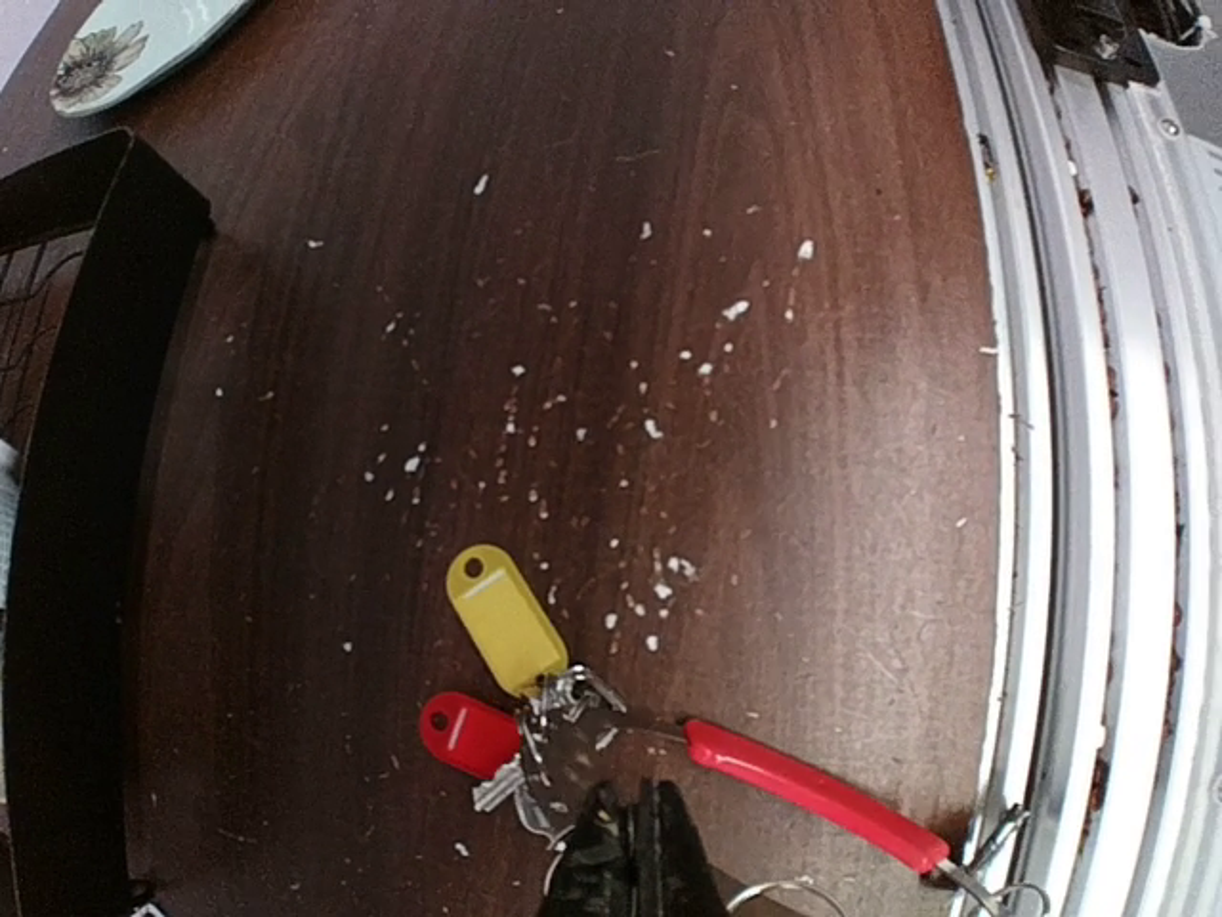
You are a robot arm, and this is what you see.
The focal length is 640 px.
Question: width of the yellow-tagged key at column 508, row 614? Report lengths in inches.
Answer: 0.9in wide.

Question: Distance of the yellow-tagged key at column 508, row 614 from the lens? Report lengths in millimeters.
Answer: Somewhere near 176mm.

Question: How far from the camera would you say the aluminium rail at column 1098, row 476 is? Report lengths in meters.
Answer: 0.174m from the camera.

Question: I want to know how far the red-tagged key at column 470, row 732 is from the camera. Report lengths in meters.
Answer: I'd estimate 0.169m.

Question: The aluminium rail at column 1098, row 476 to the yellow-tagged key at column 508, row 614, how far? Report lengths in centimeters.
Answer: Looks like 19.3cm.

